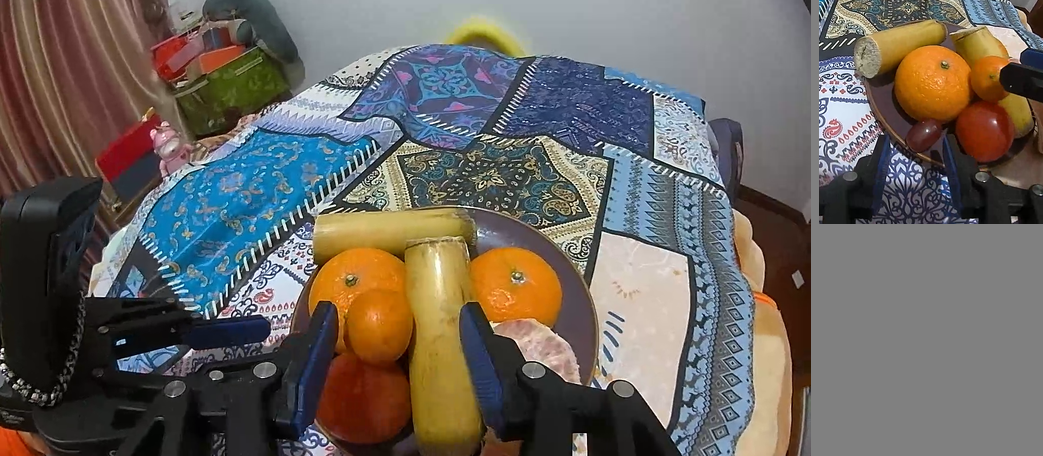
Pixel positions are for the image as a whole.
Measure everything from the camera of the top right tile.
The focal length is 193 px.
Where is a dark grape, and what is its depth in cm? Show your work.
Location: (924, 135)
Opposite edges: (910, 148), (937, 121)
Span in pixels = sqrt((937 - 910)**2 + (148 - 121)**2) = 38 px
Actual span ~ 2.8 cm
Distance = focal length * actual span / span in pixels = 193 * 2.8 / 38 = 14.2 cm
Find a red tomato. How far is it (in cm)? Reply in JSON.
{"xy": [984, 130], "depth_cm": 12.8}
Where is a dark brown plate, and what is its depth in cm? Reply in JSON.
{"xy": [883, 106], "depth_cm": 15.4}
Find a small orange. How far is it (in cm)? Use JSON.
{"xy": [988, 77], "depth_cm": 12.7}
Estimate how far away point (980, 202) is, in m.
0.07
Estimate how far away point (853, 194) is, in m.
0.07
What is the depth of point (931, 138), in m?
0.13
